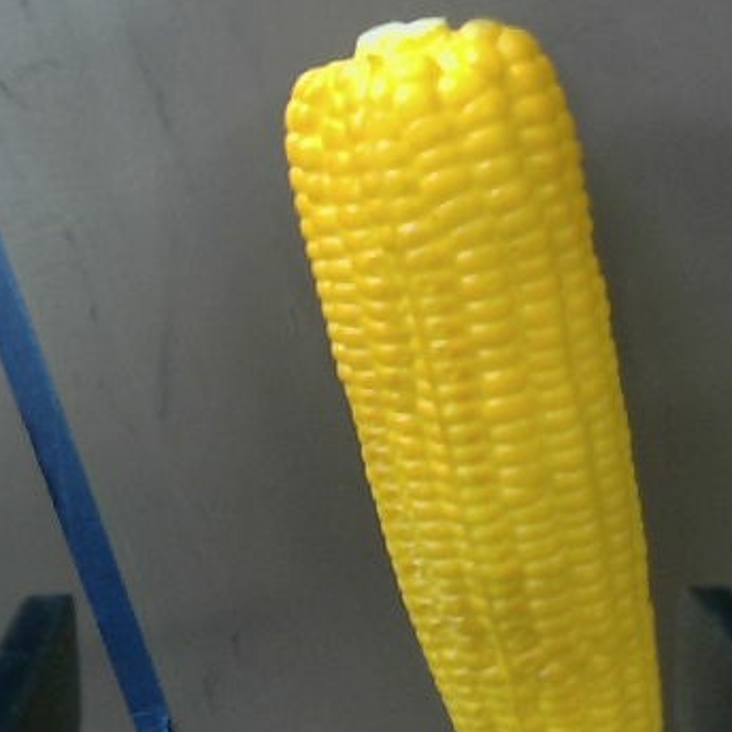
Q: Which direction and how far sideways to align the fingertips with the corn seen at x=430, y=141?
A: right by 10 mm
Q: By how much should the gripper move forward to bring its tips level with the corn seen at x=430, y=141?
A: 6 mm
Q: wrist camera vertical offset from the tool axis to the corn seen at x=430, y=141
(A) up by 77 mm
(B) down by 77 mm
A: (A) up by 77 mm
